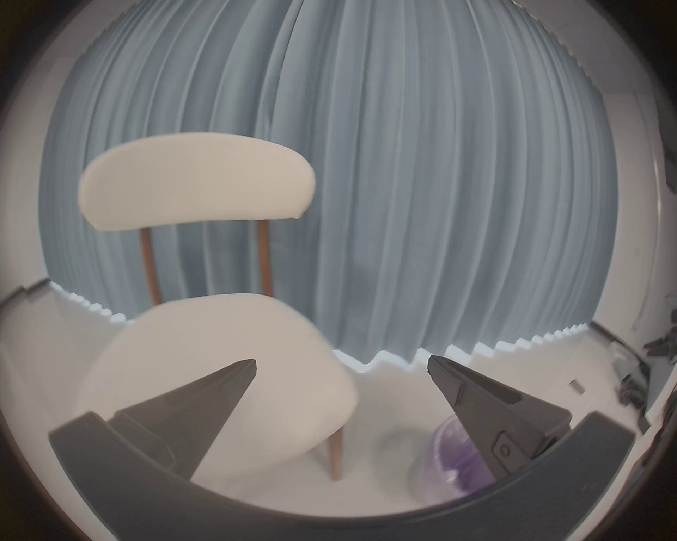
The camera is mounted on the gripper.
[INFO] the surface at column 367, row 260 depth value: 620 mm.
[INFO] depth of the surface at column 366, row 139: 496 mm.
[INFO] dist the surface at column 235, row 348 to the surface at column 367, row 260: 484 mm.
[INFO] the surface at column 354, row 150 distance from viewpoint: 515 mm.
[INFO] the surface at column 428, row 288 distance from lens: 635 mm.
[INFO] Distance (the surface at column 354, row 150, the surface at column 366, row 139): 55 mm.
[INFO] distance from camera to the surface at column 424, row 185: 552 mm.
